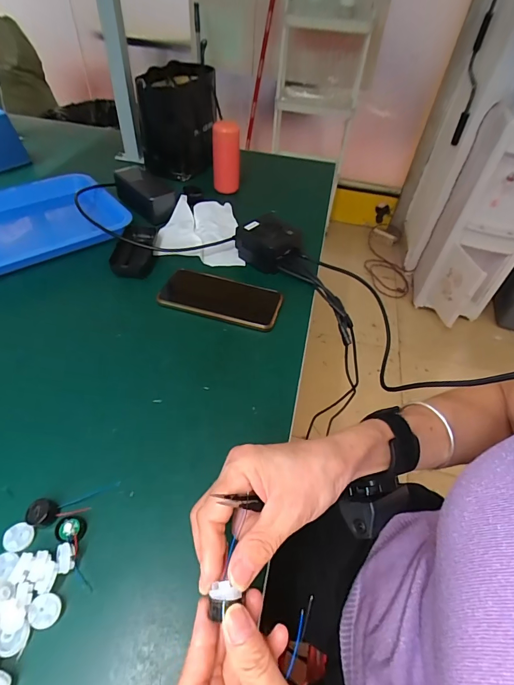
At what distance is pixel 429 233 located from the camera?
1873 mm

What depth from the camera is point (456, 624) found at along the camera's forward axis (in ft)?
0.677

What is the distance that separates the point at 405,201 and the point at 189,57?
5.120 ft

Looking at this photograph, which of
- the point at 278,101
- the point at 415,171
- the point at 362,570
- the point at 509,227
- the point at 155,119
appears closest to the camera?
the point at 362,570

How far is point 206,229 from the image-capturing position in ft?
2.038

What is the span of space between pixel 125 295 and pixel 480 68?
1.919 m

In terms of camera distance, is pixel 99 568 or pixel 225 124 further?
pixel 225 124

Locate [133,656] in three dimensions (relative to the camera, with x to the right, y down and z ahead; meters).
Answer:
(-0.086, 0.221, 0.254)

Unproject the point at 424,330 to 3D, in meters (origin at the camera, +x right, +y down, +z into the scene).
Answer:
(0.802, -0.058, 1.735)

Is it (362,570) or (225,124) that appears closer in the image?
(362,570)

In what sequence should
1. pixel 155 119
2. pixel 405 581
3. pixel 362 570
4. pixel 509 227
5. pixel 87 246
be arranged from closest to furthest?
1. pixel 405 581
2. pixel 362 570
3. pixel 87 246
4. pixel 155 119
5. pixel 509 227

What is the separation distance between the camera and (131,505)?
32.3cm

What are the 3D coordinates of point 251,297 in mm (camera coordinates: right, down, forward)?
(-9, -76, 602)

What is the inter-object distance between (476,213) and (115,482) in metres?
1.630

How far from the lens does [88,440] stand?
362 mm

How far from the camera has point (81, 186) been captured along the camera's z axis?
0.676 m

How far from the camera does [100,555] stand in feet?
0.967

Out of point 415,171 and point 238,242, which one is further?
point 415,171

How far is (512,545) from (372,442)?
0.097 meters

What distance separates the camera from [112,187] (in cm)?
68.9

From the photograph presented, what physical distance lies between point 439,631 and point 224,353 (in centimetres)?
32.1

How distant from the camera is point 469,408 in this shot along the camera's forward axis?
33.6 centimetres

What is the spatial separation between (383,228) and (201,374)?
7.499 feet
